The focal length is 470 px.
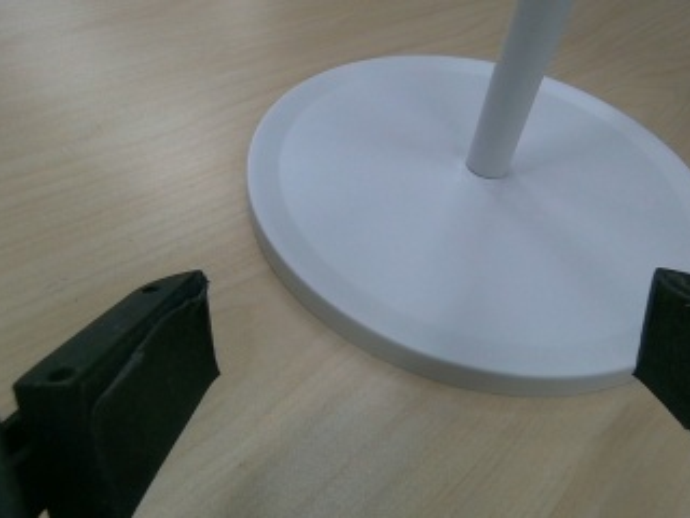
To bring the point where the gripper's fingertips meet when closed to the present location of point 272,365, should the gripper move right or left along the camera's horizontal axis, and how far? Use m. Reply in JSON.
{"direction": "left", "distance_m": 0.041}

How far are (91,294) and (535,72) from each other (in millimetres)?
177

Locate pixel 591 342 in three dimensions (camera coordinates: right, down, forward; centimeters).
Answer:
(8.2, 2.8, 15.0)

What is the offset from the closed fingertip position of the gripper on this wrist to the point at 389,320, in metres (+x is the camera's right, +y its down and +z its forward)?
(-0.004, 0.012, 0.039)

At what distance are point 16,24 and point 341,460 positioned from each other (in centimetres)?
31.6

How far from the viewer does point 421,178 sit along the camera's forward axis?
0.657 ft

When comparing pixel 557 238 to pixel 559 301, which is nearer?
pixel 559 301

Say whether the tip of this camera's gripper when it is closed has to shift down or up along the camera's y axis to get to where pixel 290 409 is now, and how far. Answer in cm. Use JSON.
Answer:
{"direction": "down", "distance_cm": 3.8}

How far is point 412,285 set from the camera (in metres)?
0.161

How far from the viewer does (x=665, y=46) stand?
0.341 m

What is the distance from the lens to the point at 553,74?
0.297m

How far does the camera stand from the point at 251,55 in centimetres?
28.6

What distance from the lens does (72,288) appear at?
0.168 metres

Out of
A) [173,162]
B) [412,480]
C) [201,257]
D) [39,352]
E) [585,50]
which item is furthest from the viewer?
[585,50]

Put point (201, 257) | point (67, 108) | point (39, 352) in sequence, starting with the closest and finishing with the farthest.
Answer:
1. point (39, 352)
2. point (201, 257)
3. point (67, 108)

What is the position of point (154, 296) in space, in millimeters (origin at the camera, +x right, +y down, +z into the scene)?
(-33, 7, 84)

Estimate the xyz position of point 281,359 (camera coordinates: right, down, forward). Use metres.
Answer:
(-0.020, 0.032, 0.153)

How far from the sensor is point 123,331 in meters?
0.073

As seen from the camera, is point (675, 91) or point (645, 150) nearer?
point (645, 150)

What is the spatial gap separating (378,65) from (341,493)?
0.219 metres

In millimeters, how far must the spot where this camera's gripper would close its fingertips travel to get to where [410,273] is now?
53

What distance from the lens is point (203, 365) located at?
9.3 centimetres

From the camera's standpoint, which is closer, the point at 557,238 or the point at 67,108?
the point at 557,238

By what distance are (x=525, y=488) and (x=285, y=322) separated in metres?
0.090

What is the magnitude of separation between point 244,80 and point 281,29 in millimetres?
70

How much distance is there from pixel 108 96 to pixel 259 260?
13.9cm

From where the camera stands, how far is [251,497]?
4.96 inches
